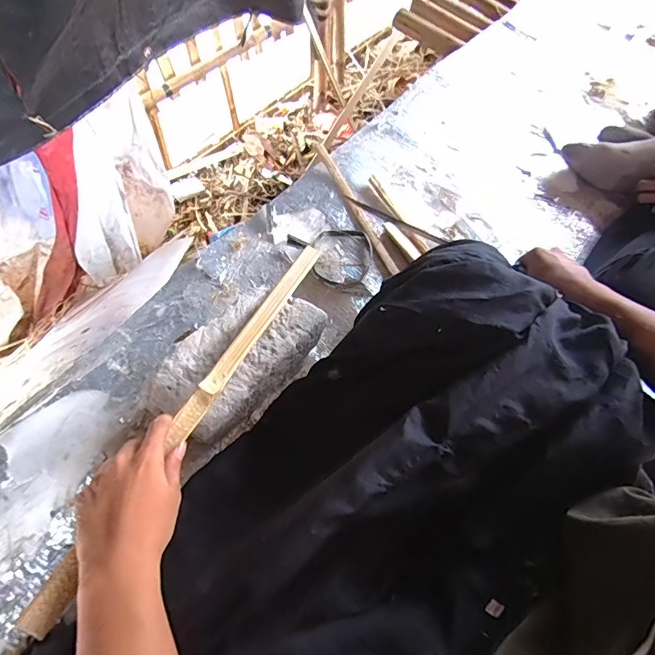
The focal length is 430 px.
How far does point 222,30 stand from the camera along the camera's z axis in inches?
47.03

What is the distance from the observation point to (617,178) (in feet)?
2.625

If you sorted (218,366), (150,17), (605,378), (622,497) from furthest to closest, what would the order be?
(150,17) > (218,366) > (605,378) > (622,497)

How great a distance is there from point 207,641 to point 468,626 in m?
0.221

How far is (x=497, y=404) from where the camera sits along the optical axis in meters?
0.414

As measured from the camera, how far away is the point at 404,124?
87.8cm

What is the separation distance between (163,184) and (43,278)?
1.286 ft

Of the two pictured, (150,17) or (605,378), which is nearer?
(605,378)

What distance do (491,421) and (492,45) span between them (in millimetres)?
994

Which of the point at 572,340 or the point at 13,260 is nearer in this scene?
the point at 572,340

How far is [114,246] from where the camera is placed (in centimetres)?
111.7

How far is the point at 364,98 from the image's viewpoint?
1.569 m

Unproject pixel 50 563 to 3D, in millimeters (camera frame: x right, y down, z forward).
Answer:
(-323, 275, 496)

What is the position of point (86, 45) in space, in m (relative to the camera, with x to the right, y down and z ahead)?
(-0.440, -0.514, 0.777)

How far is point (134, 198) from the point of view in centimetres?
115.4

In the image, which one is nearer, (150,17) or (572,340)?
(572,340)

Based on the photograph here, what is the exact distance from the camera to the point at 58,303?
114.9 cm

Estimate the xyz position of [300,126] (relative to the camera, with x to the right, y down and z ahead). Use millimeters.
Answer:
(-95, -713, 1506)

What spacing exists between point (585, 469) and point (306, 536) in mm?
265

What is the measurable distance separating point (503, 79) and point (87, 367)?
107.7 cm

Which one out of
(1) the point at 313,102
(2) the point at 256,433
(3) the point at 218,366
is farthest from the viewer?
(1) the point at 313,102

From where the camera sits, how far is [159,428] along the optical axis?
0.419 metres

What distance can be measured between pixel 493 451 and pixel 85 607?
352 mm
